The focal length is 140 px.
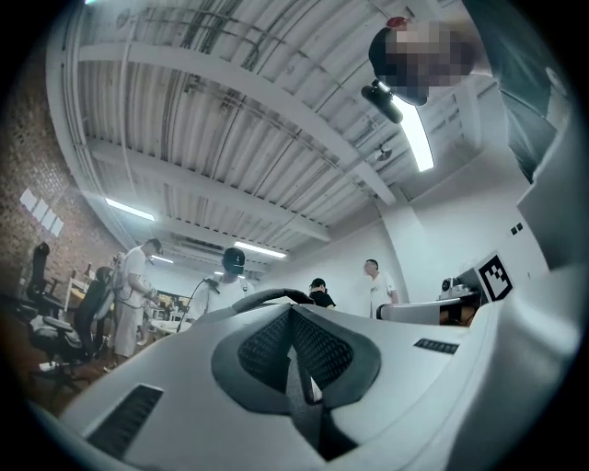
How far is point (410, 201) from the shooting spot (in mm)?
2193

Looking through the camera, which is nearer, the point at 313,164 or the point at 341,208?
the point at 313,164

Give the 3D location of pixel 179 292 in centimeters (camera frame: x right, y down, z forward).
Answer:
(-429.4, 221.2, 415.6)

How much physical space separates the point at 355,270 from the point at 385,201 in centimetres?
153.3

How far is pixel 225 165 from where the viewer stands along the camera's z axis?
1897mm

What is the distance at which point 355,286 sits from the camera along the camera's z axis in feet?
8.665

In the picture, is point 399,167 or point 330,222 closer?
point 399,167

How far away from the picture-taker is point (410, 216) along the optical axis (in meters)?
2.029

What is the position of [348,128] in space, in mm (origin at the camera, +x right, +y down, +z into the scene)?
(718, -1388, 1497)

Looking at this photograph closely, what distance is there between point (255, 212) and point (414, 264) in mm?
2846

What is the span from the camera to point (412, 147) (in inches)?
44.06

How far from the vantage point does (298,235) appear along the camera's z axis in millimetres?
3814

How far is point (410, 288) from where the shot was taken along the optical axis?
1692 millimetres

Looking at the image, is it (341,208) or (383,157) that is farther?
(341,208)

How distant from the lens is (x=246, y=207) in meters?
2.324

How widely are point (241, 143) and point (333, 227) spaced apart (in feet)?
9.074

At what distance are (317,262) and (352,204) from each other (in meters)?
1.728
